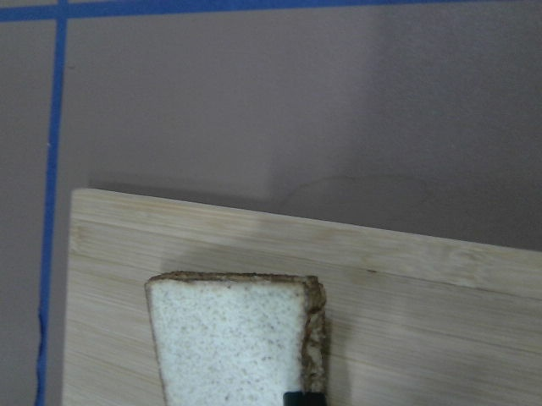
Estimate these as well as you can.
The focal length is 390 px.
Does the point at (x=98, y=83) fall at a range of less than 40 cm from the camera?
Yes.
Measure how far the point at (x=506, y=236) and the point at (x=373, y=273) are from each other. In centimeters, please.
6.3
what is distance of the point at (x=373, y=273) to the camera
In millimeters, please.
186
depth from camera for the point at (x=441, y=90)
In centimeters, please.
18.9
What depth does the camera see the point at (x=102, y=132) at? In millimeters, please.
263
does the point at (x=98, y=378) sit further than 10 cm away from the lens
Yes.
